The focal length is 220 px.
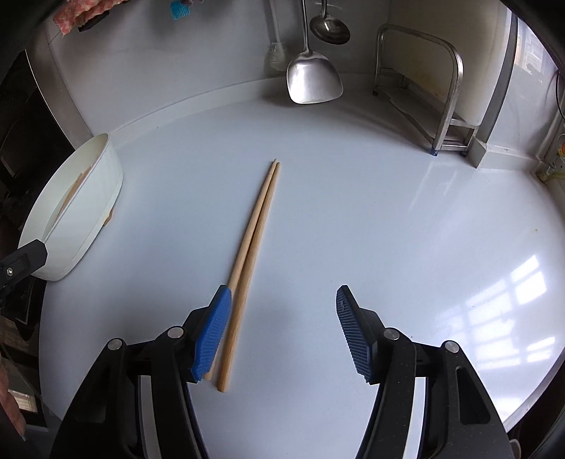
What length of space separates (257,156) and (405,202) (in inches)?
7.21

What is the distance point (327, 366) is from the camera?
136 mm

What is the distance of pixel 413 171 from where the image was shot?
22.1 centimetres

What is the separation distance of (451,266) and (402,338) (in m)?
0.142

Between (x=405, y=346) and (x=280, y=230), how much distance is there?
0.150 meters

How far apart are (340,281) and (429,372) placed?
11.1cm

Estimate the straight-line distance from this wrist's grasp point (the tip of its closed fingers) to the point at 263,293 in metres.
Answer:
0.045

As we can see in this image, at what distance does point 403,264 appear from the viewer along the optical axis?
0.168 metres

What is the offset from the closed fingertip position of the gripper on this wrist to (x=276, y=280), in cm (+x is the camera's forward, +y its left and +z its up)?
(4.5, 0.7, 0.4)

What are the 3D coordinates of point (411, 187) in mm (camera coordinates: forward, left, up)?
(209, -143, 59)

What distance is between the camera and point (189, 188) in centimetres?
24.5

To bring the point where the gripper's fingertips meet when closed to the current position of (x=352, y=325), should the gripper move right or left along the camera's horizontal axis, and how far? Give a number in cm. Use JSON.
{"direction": "right", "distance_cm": 3.0}

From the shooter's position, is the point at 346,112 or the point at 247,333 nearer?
the point at 247,333

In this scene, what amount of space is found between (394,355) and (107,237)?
1.075 ft

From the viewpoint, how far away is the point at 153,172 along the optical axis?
280mm

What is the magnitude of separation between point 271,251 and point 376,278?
0.092 meters

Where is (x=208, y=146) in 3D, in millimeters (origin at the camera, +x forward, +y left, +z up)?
(288, 112, 139)

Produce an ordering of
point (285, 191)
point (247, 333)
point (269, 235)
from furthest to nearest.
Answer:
point (285, 191), point (269, 235), point (247, 333)

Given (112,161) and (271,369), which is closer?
(271,369)

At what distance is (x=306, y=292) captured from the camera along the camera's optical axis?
0.167 meters

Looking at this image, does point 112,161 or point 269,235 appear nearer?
point 269,235

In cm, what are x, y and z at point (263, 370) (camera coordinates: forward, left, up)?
(13.9, 1.5, -9.6)

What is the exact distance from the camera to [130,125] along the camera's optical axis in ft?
1.145

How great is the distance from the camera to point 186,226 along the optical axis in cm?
21.5

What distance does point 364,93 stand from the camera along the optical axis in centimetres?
34.5

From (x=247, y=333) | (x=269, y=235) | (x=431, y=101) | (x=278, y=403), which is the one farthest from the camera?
(x=431, y=101)

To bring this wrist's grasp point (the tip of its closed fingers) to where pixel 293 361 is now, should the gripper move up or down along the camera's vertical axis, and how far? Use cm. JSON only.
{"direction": "down", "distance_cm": 5.1}
